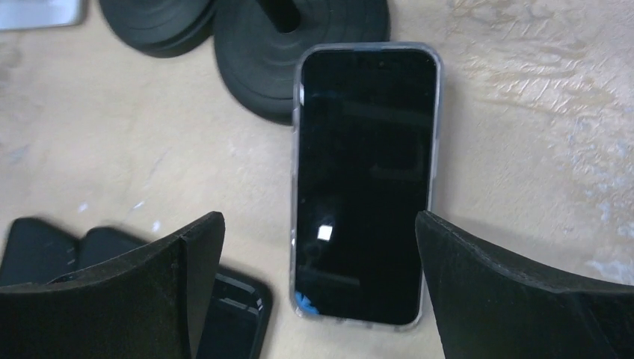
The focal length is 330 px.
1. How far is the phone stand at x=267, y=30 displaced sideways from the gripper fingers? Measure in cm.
3.1 centimetres left
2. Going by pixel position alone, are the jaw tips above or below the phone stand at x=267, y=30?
below
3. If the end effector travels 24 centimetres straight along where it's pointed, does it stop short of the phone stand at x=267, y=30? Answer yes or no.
no
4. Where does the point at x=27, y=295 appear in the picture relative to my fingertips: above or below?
below
